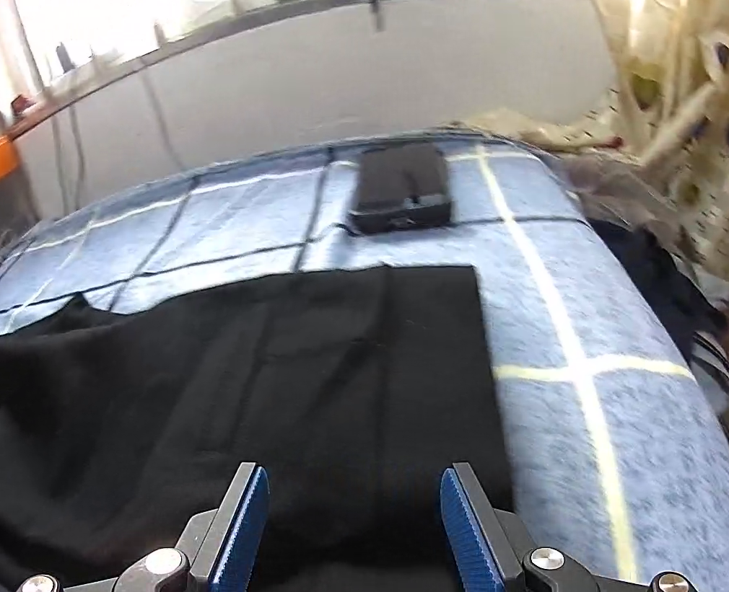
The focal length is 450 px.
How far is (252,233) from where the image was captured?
0.37 meters

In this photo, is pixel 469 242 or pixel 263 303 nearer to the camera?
pixel 263 303

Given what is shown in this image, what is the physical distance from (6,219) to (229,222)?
64.6cm

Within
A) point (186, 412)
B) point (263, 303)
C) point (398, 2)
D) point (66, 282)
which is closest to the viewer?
point (186, 412)

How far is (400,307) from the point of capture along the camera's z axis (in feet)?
0.67

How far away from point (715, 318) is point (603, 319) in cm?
43.1

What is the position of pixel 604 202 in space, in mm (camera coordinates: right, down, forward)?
(291, -124, 481)

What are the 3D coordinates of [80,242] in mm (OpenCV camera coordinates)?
(-355, -80, 479)

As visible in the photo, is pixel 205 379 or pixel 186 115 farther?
pixel 186 115

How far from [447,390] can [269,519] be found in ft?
0.27

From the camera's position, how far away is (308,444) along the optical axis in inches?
6.20

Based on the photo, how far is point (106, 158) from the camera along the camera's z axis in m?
0.70

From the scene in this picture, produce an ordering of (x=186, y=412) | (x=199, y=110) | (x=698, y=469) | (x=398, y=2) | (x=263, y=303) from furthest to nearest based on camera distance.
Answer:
(x=199, y=110)
(x=398, y=2)
(x=263, y=303)
(x=186, y=412)
(x=698, y=469)

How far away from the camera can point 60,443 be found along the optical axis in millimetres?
195

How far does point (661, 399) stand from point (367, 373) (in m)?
0.13

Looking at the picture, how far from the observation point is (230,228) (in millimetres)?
393

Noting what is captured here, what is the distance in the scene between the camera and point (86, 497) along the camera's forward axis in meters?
0.16

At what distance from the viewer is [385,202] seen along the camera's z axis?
1.108ft

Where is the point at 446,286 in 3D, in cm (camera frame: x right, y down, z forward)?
(3.9, -0.5, 20.9)

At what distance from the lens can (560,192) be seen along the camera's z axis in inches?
13.84

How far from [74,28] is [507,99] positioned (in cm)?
75.4

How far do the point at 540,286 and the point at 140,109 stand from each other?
0.70 meters

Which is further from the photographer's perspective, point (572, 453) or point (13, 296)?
point (13, 296)
